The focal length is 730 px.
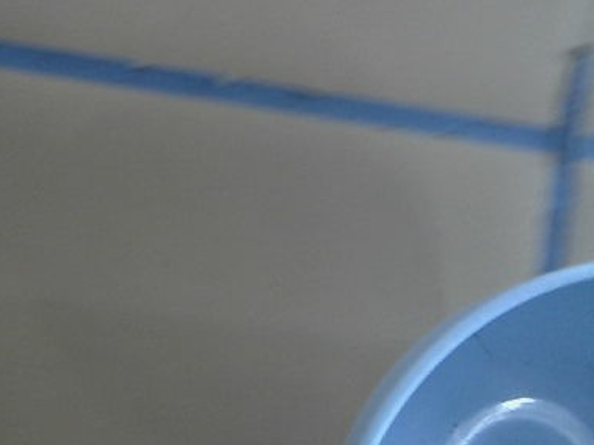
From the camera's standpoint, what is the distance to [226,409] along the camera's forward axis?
0.801ft

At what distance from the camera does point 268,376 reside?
0.809 ft

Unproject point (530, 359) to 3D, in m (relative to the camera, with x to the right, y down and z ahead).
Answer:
(0.064, 0.037, 0.204)

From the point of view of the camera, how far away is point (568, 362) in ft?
0.67

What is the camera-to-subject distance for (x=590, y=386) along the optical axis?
207mm

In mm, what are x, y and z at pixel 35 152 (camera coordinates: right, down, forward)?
(-86, -23, 236)

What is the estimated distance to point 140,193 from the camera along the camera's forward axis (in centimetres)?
24.0

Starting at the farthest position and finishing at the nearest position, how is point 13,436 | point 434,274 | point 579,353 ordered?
point 434,274 > point 13,436 > point 579,353

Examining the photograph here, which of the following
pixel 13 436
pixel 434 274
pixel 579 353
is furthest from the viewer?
pixel 434 274

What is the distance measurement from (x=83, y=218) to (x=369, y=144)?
10.1cm

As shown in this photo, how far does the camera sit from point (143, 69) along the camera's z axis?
24.2 centimetres

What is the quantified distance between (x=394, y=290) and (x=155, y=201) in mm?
88

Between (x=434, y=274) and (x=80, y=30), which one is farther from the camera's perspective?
(x=434, y=274)

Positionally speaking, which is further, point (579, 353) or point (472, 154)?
point (472, 154)

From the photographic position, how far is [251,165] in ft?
0.81

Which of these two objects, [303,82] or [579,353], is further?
[303,82]

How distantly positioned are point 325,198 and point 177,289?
0.06 metres

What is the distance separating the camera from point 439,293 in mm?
260

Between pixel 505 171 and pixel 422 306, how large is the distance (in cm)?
5.7

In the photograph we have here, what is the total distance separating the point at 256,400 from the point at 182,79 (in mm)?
111

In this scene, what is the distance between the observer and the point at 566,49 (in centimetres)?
27.1

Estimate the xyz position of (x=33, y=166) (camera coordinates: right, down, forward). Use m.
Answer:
(-0.086, -0.018, 0.235)
